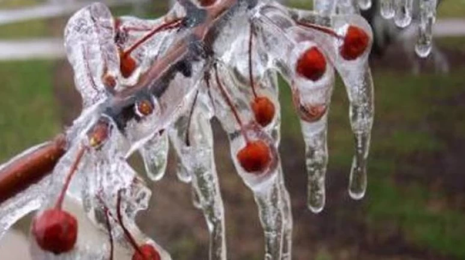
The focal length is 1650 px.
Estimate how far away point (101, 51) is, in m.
0.424
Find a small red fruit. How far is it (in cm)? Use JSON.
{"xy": [55, 230], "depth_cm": 35.1}
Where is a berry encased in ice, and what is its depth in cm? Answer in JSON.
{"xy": [354, 43], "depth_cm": 41.9}
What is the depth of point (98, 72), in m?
0.416
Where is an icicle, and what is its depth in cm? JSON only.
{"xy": [353, 87], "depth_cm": 45.5}
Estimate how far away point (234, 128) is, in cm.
42.7
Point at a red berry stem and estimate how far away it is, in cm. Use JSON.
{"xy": [230, 103], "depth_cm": 42.8}
